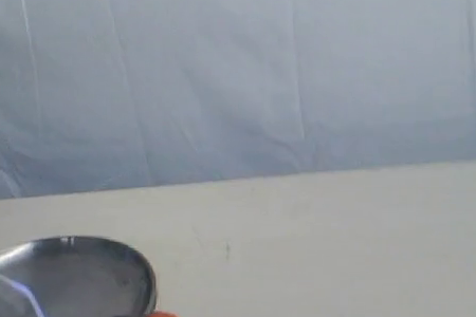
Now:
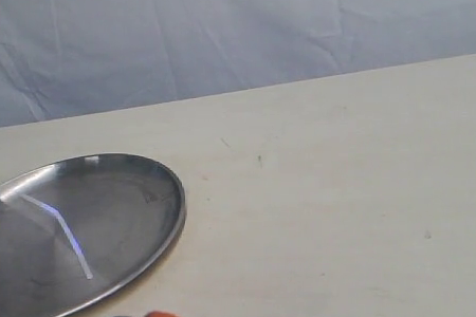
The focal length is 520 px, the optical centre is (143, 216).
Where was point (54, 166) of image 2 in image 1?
[28, 245]
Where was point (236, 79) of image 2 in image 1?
[206, 170]
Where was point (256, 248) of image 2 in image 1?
out of view
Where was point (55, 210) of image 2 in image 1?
[27, 290]
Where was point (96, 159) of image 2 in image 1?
[71, 240]
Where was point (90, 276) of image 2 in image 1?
out of view
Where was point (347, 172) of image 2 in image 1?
[307, 268]
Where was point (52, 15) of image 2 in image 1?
[37, 101]
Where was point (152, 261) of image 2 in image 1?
out of view
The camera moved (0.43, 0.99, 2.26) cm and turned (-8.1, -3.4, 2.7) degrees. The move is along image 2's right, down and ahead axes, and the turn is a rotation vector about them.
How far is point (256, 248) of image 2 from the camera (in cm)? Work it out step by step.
Match in image 1: out of view, so can't triangulate
Depth by eye ≈ 40.5 cm
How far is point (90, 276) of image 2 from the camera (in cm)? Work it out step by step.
Match in image 1: out of view, so can't triangulate
Depth by eye ≈ 43.0 cm
